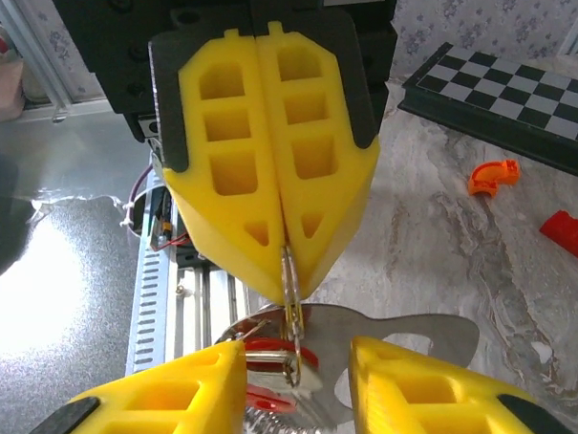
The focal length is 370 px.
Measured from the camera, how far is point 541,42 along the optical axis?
2.481 feet

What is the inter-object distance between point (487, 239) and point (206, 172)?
46.1 cm

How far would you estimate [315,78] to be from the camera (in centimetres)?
9.1

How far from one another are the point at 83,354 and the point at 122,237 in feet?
0.50

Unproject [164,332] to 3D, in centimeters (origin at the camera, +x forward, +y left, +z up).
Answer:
(40.7, 13.5, -12.5)

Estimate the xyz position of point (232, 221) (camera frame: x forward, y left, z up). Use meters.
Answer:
(0.083, 0.012, -0.001)

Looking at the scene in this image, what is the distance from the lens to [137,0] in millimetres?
101

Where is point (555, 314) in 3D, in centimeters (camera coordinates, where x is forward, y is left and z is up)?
(39.5, -28.7, -10.6)

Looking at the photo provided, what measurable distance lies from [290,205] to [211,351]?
0.04m

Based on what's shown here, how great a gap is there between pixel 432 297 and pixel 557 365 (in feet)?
0.43

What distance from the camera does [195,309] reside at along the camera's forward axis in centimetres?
42.2

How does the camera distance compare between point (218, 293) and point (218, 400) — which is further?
point (218, 293)

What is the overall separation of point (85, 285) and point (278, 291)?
439 millimetres

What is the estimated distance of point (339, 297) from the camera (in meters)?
0.42

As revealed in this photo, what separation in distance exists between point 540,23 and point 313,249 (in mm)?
897

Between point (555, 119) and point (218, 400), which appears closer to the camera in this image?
point (218, 400)

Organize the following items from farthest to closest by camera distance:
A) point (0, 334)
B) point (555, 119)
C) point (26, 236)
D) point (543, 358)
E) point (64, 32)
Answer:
1. point (64, 32)
2. point (555, 119)
3. point (26, 236)
4. point (0, 334)
5. point (543, 358)

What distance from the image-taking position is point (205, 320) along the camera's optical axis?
0.41m

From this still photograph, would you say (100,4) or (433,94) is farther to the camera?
(433,94)

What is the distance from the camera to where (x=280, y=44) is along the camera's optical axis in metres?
0.09

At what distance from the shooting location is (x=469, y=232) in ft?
1.53

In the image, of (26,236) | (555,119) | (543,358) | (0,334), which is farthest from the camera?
(555,119)

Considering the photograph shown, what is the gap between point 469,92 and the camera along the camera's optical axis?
58.6 centimetres
